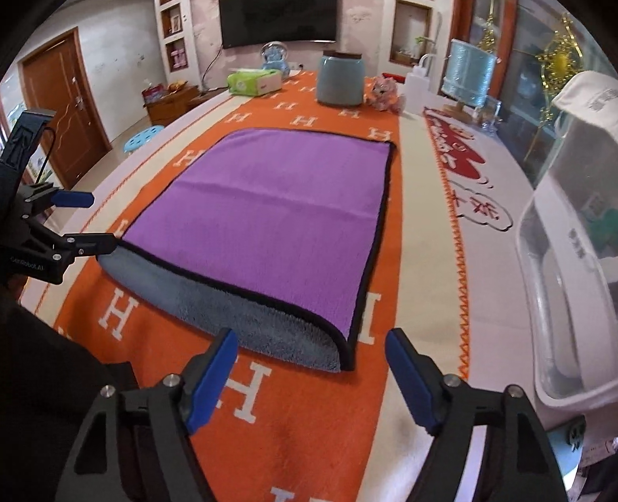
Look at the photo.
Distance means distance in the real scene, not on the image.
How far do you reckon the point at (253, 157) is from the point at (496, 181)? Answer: Around 0.432 m.
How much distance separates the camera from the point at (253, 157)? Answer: Around 0.334 m.
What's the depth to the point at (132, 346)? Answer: Around 0.167 m.
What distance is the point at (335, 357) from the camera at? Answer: Around 0.157 m.
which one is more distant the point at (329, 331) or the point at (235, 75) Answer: The point at (235, 75).
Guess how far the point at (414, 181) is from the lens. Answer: Around 0.311 m.
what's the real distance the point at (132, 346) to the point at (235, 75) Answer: Around 0.719 m.
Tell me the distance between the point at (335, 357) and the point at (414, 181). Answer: Around 0.266 m.
